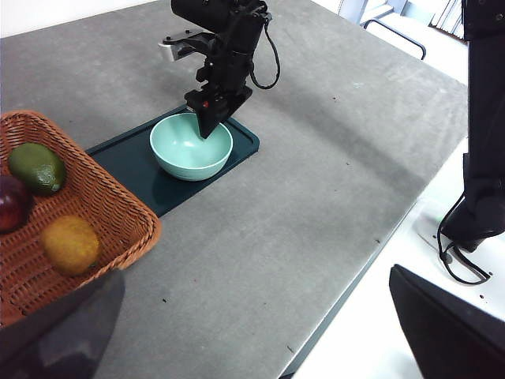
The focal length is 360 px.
**Question:** In top-left-origin pixel coordinates, would checking whether the y of the brownish-orange oval fruit is below the y of the green fruit at x=36, y=167 numerically return true?
**Answer:** no

**Question:** If the gripper must move toward the brownish-orange oval fruit, should it shift left or right in the camera image?
**Answer:** left

**Question:** Turn the image a quarter turn counterclockwise. Which of the brownish-orange oval fruit or the green fruit at x=36, y=167 would then be further right?
**Answer:** the brownish-orange oval fruit

